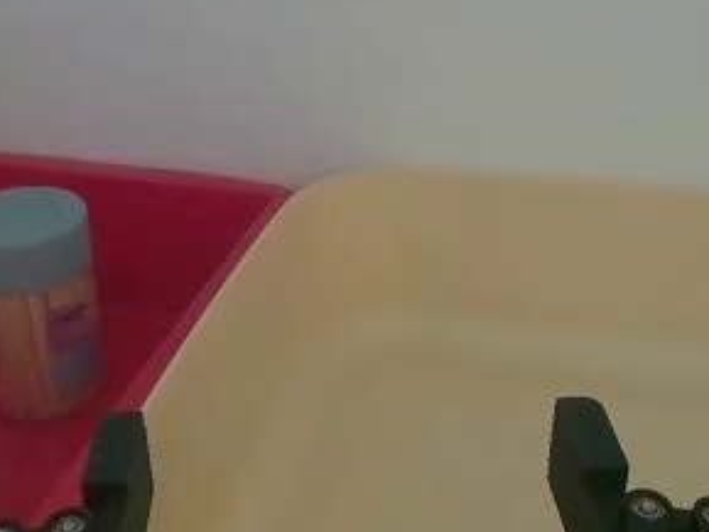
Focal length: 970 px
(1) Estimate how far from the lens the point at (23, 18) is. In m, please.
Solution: 0.413 m.
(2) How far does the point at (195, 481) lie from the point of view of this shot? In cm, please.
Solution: 29.9 cm.
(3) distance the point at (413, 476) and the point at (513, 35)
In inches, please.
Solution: 6.8 in.
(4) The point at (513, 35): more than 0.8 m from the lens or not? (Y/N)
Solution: N.
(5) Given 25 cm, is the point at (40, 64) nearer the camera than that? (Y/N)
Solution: N.
